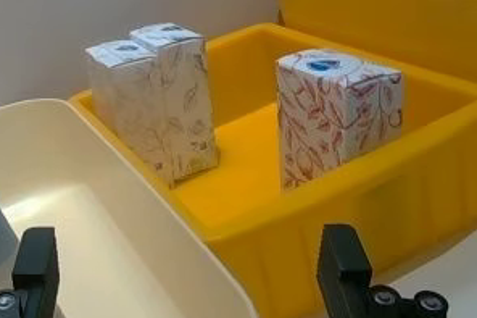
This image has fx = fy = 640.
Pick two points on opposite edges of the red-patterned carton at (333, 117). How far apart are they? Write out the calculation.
Physical span ≈ 6.5 cm
Edge pixels: (279, 120), (402, 114)
Apparent span = √((402 - 279)² + (120 - 114)²) = 123 px
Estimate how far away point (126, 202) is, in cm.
36.2
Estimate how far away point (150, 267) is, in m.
0.352
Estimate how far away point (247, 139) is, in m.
0.493
